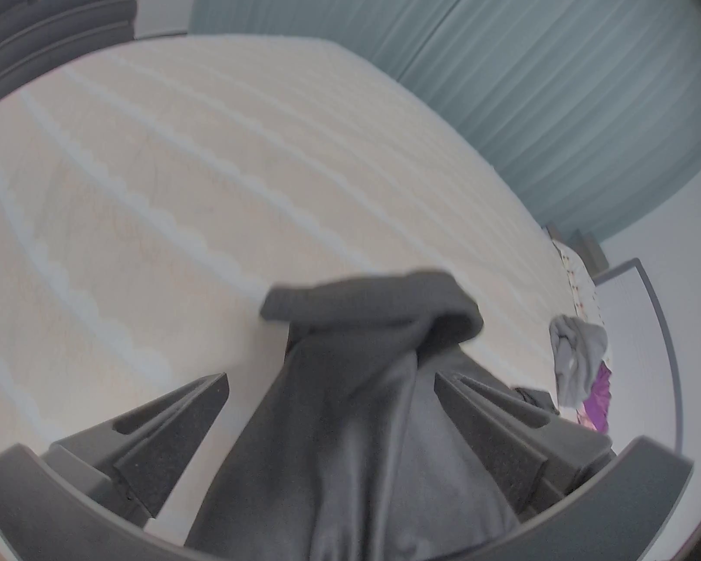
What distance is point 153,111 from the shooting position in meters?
0.141

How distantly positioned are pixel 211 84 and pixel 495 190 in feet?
2.626

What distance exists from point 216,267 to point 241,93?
258 mm

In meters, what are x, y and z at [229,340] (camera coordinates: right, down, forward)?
(-0.072, 0.037, 0.122)

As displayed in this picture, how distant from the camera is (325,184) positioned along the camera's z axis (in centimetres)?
21.6

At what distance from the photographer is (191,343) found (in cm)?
10.9

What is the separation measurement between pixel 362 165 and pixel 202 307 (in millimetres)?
244

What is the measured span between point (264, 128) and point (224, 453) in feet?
0.955

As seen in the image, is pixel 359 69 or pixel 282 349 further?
pixel 359 69

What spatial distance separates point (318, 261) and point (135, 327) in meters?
0.133

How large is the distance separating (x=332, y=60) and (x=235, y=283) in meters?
0.756

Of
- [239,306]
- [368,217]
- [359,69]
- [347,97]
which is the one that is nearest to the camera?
[239,306]

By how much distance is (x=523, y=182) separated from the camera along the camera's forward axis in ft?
3.578

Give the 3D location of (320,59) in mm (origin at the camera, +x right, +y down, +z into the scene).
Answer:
(-70, -602, 445)

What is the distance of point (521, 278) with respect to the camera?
418 mm

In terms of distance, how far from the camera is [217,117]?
0.590 feet

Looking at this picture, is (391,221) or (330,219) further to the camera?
(391,221)

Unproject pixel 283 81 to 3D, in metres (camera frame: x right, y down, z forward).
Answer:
(-0.106, -0.328, 0.280)

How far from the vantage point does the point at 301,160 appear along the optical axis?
213 millimetres

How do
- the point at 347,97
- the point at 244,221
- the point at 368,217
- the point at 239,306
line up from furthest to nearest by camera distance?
the point at 347,97, the point at 368,217, the point at 244,221, the point at 239,306

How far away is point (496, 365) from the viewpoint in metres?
0.251

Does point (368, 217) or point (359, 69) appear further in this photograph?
point (359, 69)

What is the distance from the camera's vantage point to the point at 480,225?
0.400 meters
